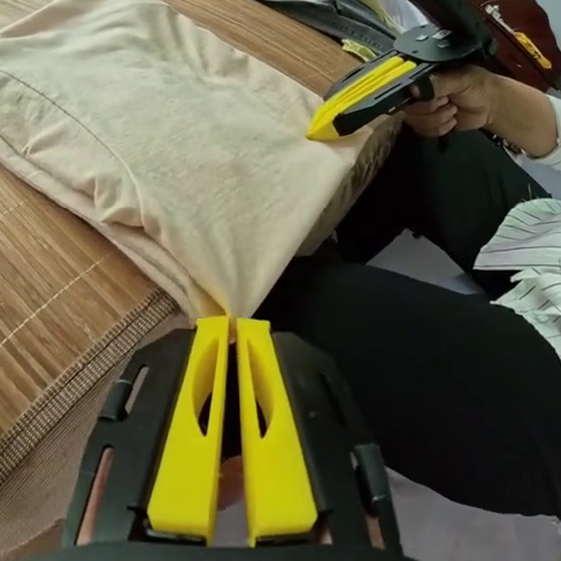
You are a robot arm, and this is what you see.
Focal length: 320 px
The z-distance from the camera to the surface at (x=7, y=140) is 17.7 cm.
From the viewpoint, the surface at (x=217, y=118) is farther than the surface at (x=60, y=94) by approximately 7.4 cm.
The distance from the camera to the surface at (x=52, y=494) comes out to 13.8 cm.
